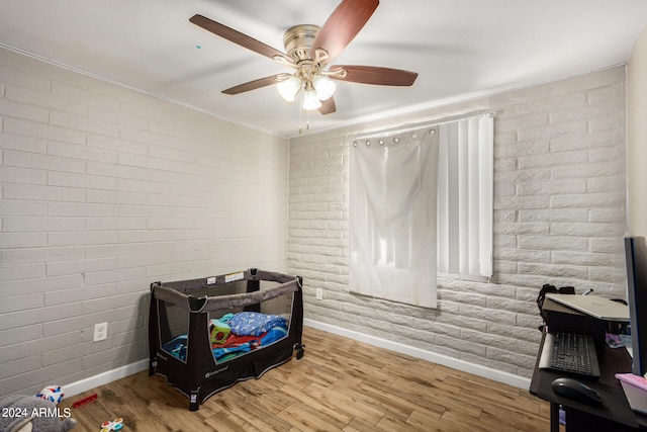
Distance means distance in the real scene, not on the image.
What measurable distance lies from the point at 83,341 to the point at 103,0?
2.15 m

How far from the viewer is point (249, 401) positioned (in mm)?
2053

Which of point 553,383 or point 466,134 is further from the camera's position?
point 466,134

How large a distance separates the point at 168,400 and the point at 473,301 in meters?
2.43

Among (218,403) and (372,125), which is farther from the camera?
(372,125)

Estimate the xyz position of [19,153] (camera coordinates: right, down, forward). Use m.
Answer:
(-1.91, -0.39, 1.86)

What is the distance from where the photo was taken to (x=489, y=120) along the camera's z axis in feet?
7.80

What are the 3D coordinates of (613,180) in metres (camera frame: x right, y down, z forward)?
(1.91, -0.23, 1.94)

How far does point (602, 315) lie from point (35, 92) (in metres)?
3.44

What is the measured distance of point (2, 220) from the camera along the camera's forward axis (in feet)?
5.90

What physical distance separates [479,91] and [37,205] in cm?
331

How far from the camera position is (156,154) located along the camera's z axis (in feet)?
8.23

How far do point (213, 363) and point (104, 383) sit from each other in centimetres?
90

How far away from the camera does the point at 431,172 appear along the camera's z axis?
104 inches

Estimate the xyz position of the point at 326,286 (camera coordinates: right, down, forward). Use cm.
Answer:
(3, 81, 339)

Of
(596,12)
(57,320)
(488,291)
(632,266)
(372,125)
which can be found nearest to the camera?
(632,266)

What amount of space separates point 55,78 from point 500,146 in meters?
3.26

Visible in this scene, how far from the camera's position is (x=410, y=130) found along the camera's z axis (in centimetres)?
279

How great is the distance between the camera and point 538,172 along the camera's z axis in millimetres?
2182

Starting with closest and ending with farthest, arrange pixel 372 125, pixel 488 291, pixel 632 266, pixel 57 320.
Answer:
pixel 632 266 → pixel 57 320 → pixel 488 291 → pixel 372 125

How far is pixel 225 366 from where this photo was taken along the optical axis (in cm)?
212

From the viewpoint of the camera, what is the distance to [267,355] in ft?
7.87

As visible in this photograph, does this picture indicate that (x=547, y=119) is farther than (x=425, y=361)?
No
